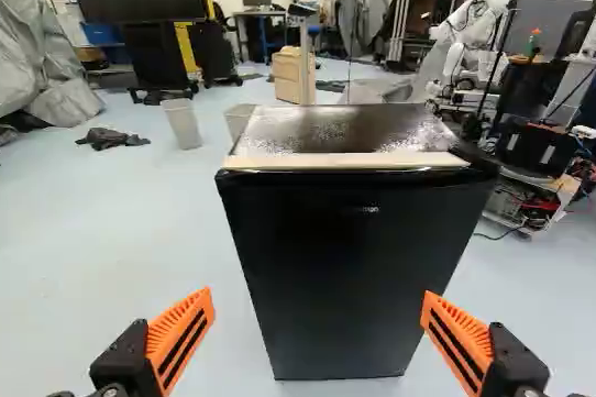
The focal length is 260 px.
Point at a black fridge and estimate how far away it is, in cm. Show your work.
Position in the image: (343, 262)
Edge pixels: (234, 243), (468, 240)
Size in pixels = sqrt((468 - 234)^2 + (243 - 240)^2) = 234 px
Actual size: about 46.4 cm
Distance from the camera = focal length * actual size / size in pixels = 260 * 46.4 / 234 = 51.6 cm
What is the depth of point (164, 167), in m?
2.31
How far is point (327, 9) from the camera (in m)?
7.04
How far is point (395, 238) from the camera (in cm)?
51.3
